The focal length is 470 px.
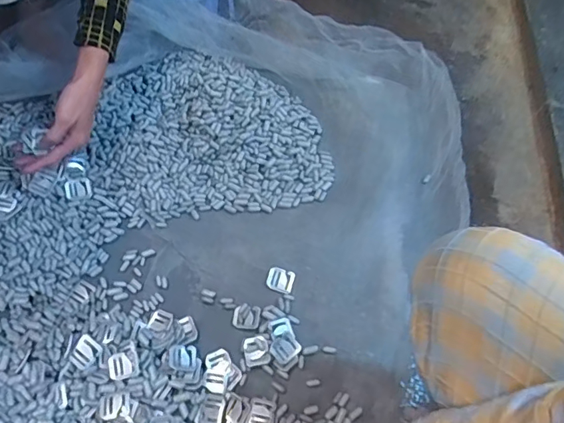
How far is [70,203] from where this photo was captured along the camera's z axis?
66.2 cm

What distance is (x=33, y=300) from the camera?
2.004 ft

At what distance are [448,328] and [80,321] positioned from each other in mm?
443

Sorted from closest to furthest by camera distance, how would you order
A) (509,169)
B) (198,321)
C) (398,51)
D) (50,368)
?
(50,368)
(198,321)
(398,51)
(509,169)

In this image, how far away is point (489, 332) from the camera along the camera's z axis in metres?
0.346

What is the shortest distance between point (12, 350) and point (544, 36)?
1.214m

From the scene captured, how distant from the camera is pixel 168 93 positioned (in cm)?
77.3

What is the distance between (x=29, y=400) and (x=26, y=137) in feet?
1.102

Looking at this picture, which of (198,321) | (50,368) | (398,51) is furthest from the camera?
(398,51)

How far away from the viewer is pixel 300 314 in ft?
2.066

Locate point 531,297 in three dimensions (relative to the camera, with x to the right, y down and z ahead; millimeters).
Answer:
(172, 59, 341)

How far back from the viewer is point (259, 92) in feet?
2.538

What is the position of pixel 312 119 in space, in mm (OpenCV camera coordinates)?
(50, -151, 781)

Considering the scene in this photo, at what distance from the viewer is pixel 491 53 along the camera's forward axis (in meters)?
1.148

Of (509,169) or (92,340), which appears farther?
(509,169)

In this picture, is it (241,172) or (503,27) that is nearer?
(241,172)

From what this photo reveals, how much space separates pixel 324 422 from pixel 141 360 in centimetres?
23.1

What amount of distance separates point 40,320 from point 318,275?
1.203 ft

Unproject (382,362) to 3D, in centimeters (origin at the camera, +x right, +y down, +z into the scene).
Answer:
(12.5, 18.9, 60.5)

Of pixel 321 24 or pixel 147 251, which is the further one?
pixel 321 24

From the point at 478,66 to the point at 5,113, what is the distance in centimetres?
98.4

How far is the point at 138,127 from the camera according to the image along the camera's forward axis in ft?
2.369

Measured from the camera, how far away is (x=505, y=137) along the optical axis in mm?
1024
